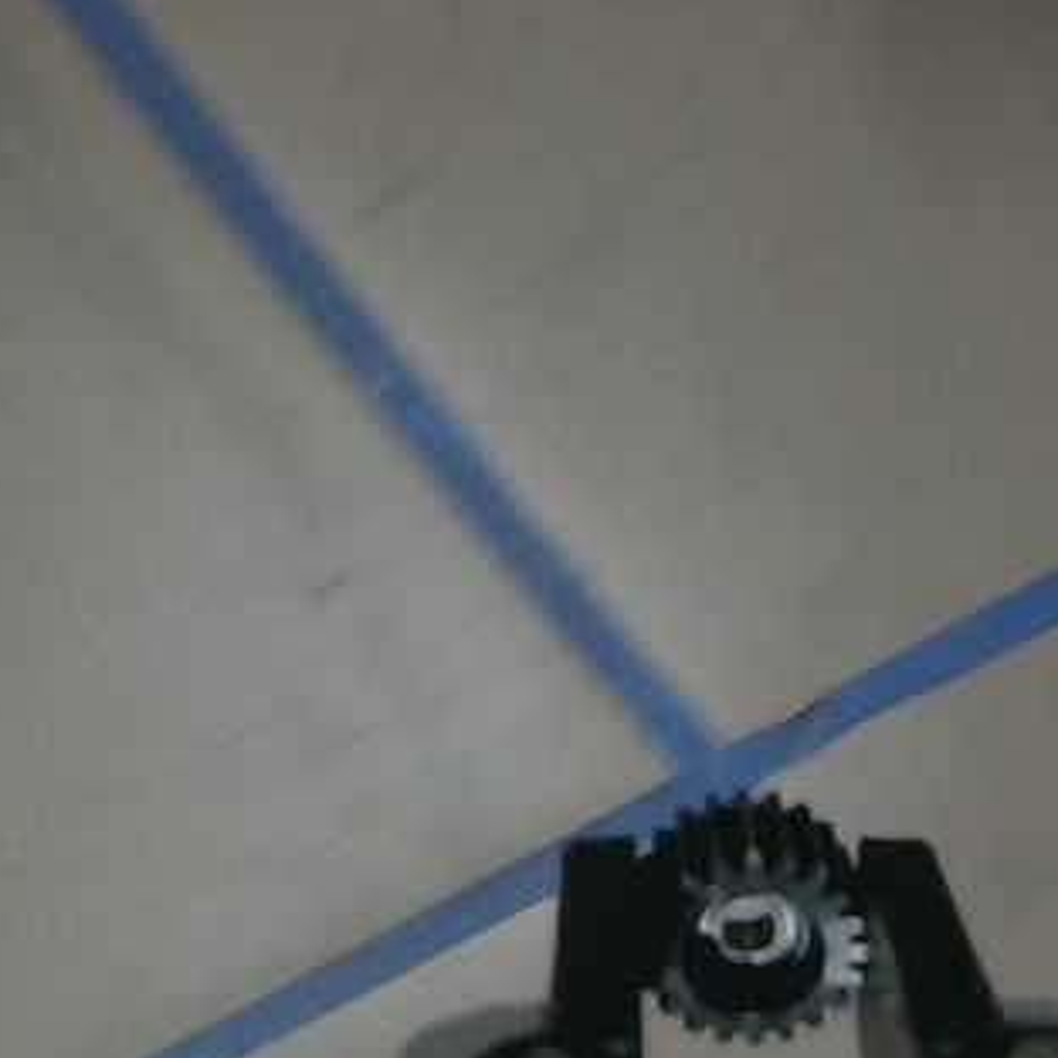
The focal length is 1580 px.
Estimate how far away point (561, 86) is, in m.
0.241
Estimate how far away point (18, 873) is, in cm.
29.6
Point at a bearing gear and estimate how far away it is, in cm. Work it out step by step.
Location: (764, 954)
Edges: (755, 801), (765, 1035)
Size in pixels = sqrt((765 - 755)^2 + (1035 - 801)^2) = 234 px
Real size ≈ 2.0 cm
Distance = focal length * real size / size in pixels = 1580 * 2.0 / 234 = 13.5 cm
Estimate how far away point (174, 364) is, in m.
0.258
